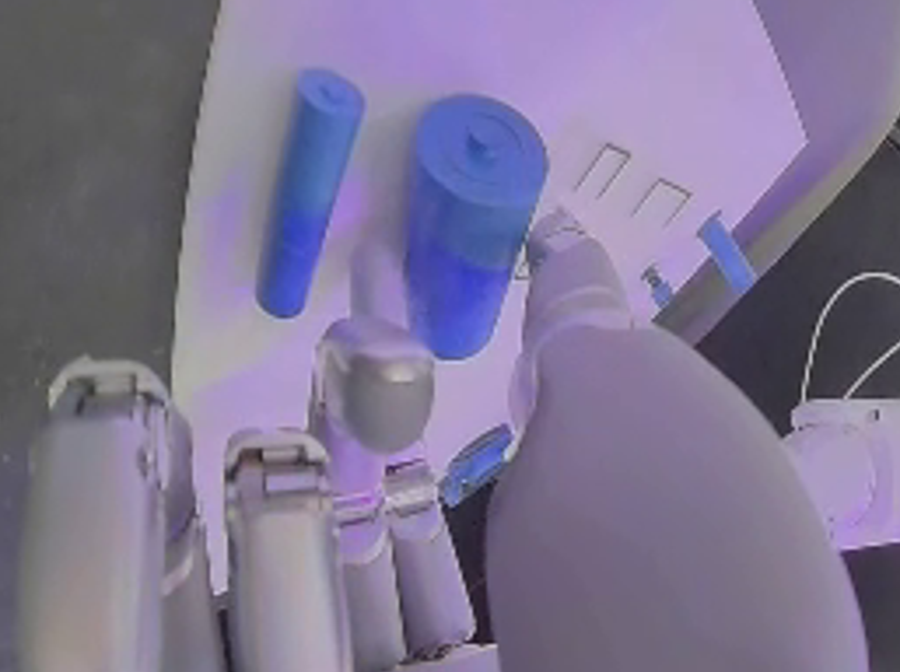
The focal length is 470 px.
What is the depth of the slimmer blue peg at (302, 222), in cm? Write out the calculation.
Actual size: about 4.9 cm
Edges: (282, 318), (334, 75)
Size in the image = sqrt((334 - 282)^2 + (318 - 75)^2) = 249 px
Depth = focal length * actual size / size in the image = 470 * 4.9 / 249 = 9.2 cm
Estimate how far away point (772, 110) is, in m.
0.220
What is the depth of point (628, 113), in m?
0.154
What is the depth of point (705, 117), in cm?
18.5
